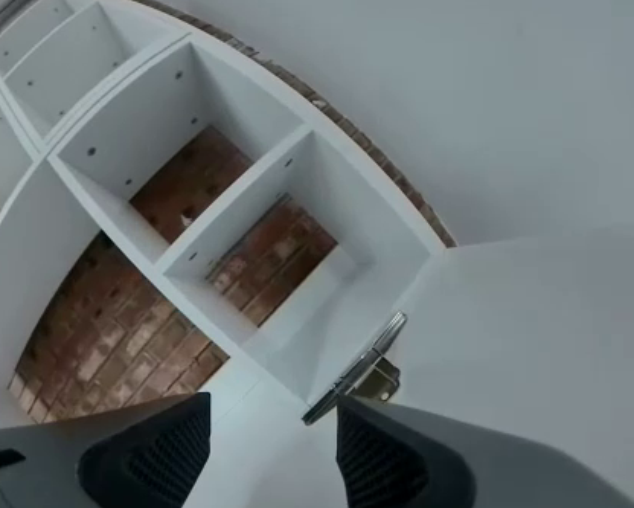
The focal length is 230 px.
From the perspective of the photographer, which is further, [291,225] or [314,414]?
[291,225]

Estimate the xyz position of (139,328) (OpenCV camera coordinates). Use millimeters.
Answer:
(-438, 180, 446)

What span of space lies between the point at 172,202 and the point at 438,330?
59.3 cm

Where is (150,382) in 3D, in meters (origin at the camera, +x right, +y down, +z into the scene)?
(-0.420, 0.326, 0.434)

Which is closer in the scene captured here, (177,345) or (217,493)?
(217,493)

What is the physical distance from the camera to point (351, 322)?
34.4 cm

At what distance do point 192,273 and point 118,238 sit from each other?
147 millimetres

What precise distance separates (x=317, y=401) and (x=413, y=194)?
64.7 cm

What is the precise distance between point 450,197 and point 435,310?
0.496 metres

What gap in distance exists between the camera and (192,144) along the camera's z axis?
52.5 cm

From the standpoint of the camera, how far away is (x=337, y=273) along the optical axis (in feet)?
1.672

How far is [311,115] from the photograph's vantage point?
28.6 cm

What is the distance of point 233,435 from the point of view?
31.5 cm

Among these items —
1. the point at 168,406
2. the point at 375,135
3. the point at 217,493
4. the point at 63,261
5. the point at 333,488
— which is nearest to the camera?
the point at 168,406

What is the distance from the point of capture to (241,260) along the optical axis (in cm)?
53.8

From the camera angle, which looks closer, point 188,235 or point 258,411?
point 188,235

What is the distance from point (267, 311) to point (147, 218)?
0.389 m

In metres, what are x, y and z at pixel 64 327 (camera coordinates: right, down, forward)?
(-0.675, 0.182, 0.375)

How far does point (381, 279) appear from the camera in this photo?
1.250 ft

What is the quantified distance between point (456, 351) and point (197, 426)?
0.207 meters

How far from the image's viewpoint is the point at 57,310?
0.372 metres

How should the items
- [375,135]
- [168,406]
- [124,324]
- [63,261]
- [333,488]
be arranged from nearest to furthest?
[168,406]
[333,488]
[63,261]
[124,324]
[375,135]

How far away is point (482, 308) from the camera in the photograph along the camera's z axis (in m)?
0.197
